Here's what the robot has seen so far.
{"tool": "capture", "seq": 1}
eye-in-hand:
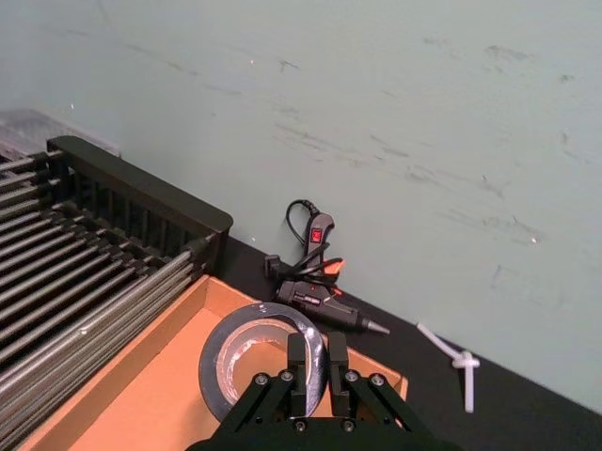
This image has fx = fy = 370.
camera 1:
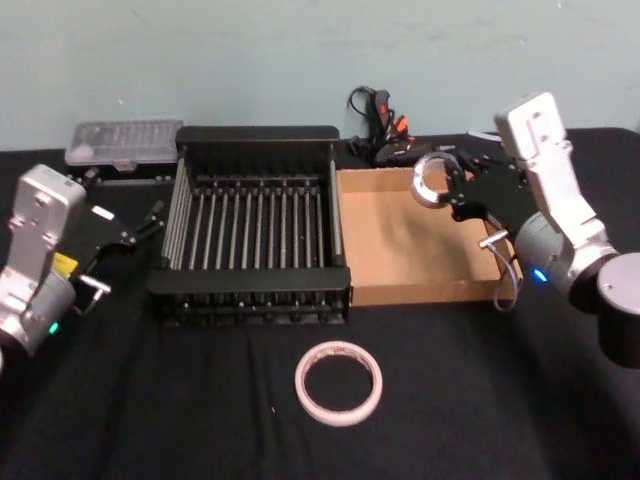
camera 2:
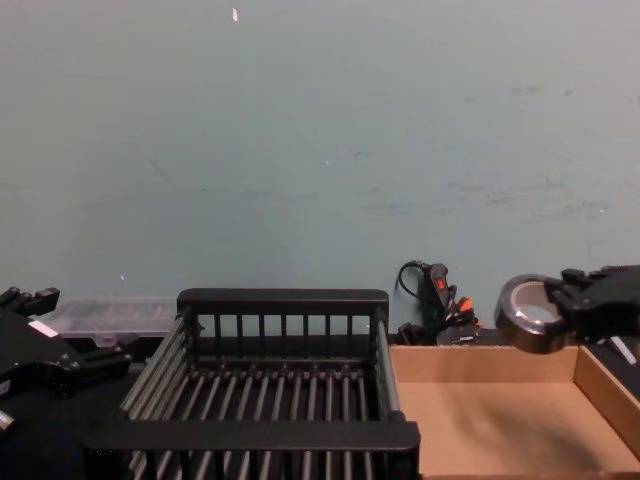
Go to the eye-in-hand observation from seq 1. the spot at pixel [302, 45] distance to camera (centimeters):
34
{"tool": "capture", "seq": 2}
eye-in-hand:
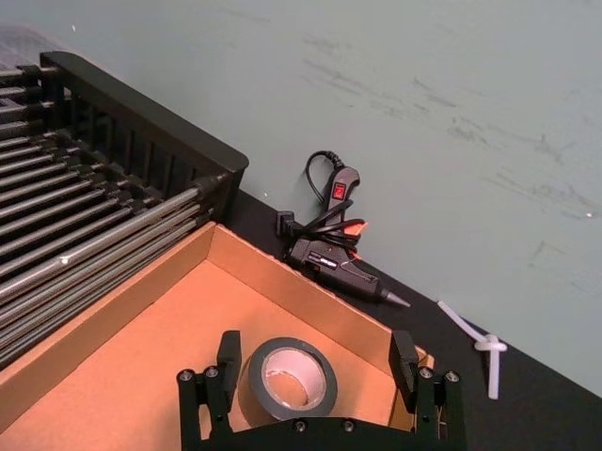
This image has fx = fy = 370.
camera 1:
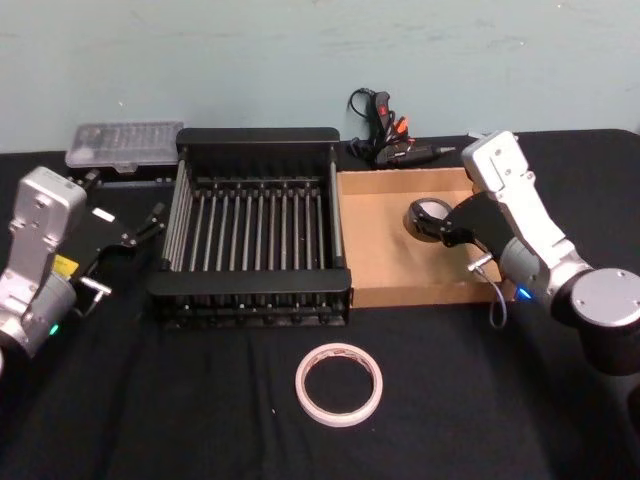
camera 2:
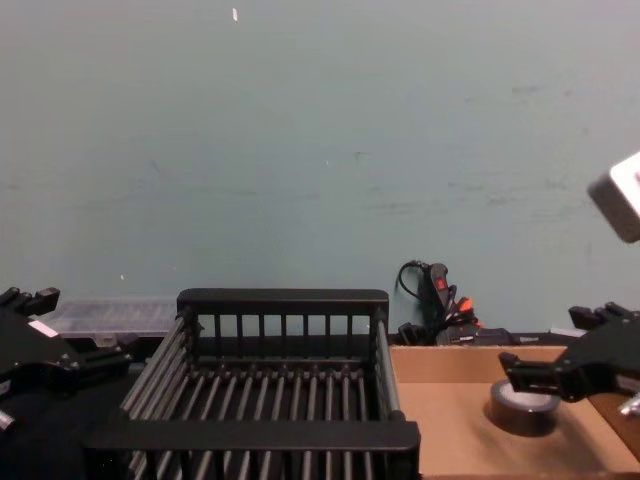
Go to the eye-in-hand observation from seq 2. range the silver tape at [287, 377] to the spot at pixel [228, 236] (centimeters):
12
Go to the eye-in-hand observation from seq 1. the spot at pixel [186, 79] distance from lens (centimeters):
40
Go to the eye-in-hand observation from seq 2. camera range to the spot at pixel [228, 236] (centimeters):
30
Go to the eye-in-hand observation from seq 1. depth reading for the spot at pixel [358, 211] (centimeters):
39
